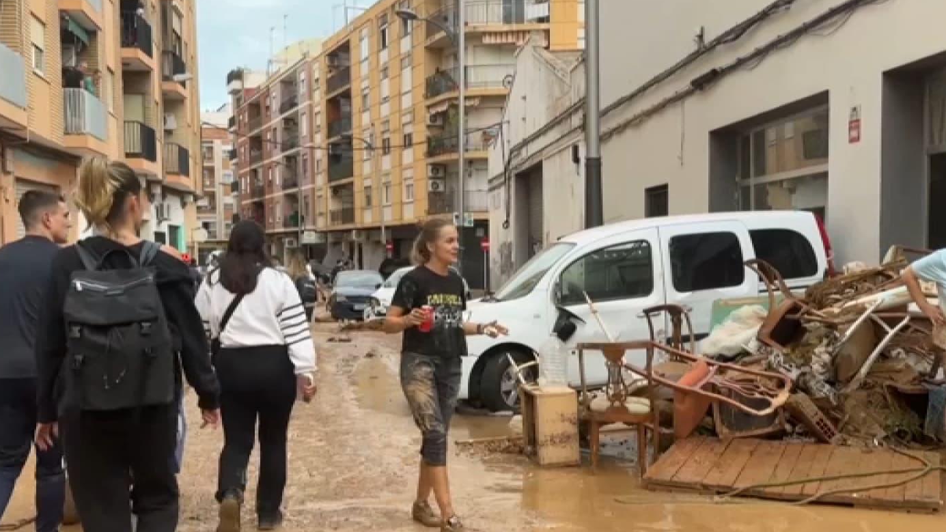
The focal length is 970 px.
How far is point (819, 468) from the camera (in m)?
6.172
